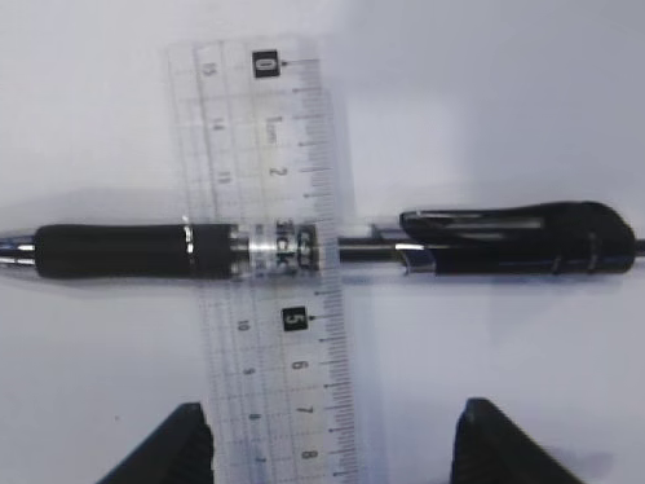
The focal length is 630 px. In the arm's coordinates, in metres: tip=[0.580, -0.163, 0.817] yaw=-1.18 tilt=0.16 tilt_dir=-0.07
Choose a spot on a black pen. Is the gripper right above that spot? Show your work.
Black pen: at (306, 243)
Spot straight below the gripper: (323, 389)
Error right in the picture ≈ -0.003 m
Error up in the picture ≈ 0.030 m
Picture right, in the arm's axes = (cos(yaw), sin(yaw)) = (cos(-1.18), sin(-1.18)) = (0.381, -0.925)
Picture up, in the arm's axes = (-sin(yaw), cos(yaw)) = (0.925, 0.381)
Move = error right × picture right + error up × picture up = -0.003 × (0.381, -0.925) + 0.030 × (0.925, 0.381) = (0.027, 0.014) m
New position = tip + move = (0.580, -0.163) + (0.027, 0.014) = (0.607, -0.149) m
Length of the move = √(0.027² + 0.014²) = 0.030 m
Lined up (within 0.02 m)? 0.030 ≥ 0.02, so no
